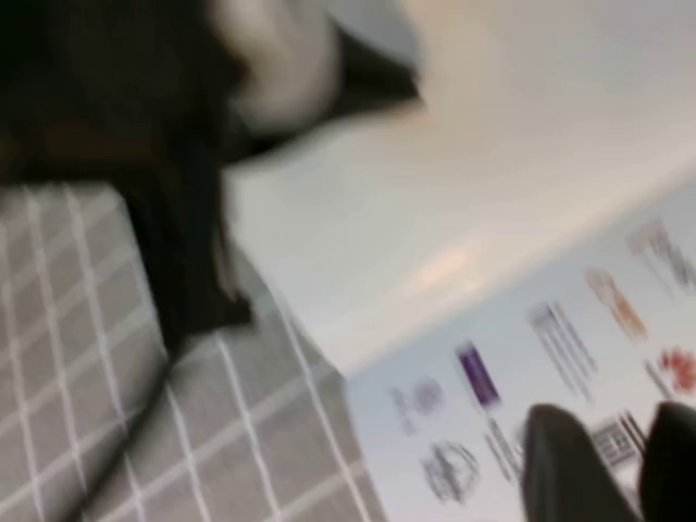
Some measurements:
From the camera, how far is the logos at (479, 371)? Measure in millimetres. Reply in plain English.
223 millimeters, roughly.
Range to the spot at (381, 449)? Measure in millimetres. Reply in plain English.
Somewhere near 234 millimeters.
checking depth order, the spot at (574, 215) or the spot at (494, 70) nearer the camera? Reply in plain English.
The spot at (574, 215), by the look of it.
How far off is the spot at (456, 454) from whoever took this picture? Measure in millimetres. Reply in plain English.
That's 217 millimeters.
